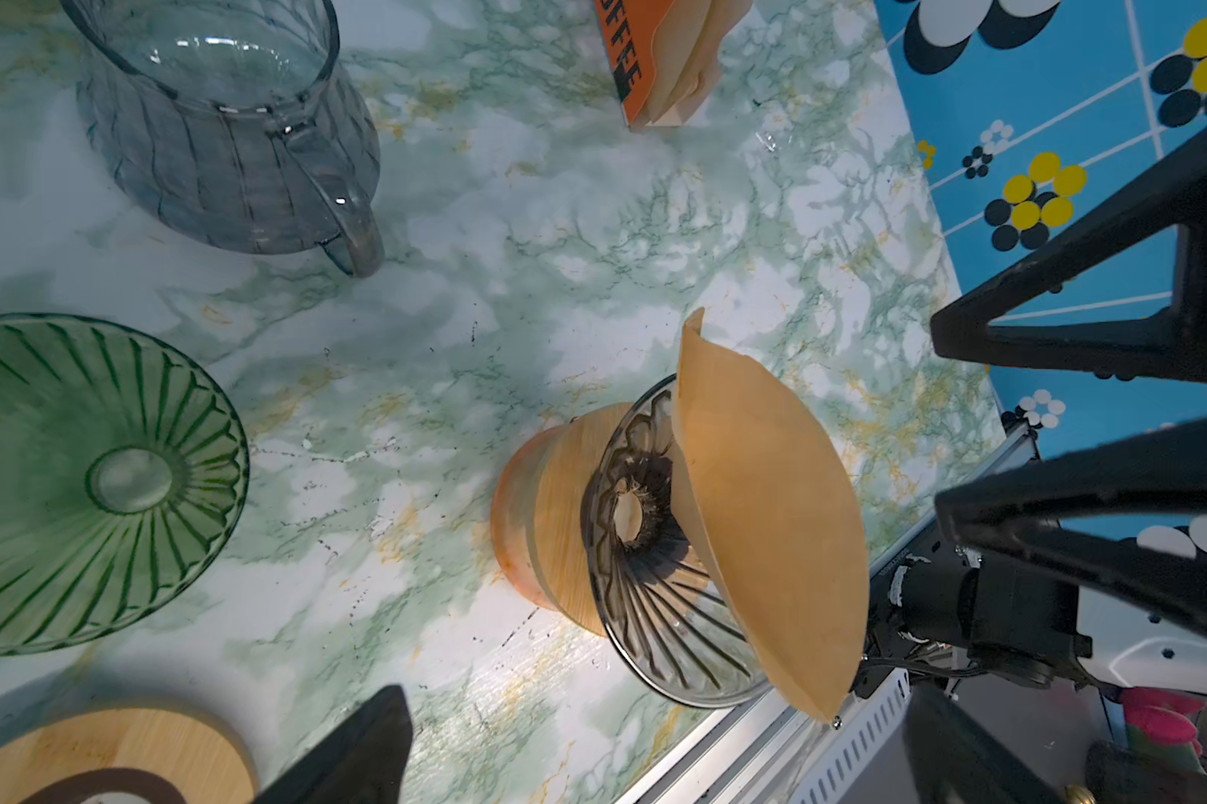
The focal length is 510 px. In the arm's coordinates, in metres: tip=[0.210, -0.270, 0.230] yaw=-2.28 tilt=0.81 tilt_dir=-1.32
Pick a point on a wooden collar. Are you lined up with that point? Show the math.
Wooden collar: at (565, 502)
Going straight down, the gripper lands at: (440, 582)
Error right in the image ≈ 0.030 m
Error up in the image ≈ 0.039 m
Image right, in the arm's axes = (cos(yaw), sin(yaw)) = (cos(-2.28), sin(-2.28)) = (-0.651, -0.759)
Image up, in the arm's axes = (-sin(yaw), cos(yaw)) = (0.759, -0.651)
Move = error right * image right + error up * image up = 0.030 * (-0.651, -0.759) + 0.039 * (0.759, -0.651) = (0.010, -0.048) m
Goal = tip + move = (0.210, -0.270) + (0.010, -0.048) = (0.220, -0.318) m
Distance to move = sqrt(0.010^2 + (-0.048)^2) = 0.049 m
Lined up (within 0.02 m)? 0.049 >= 0.02, so no
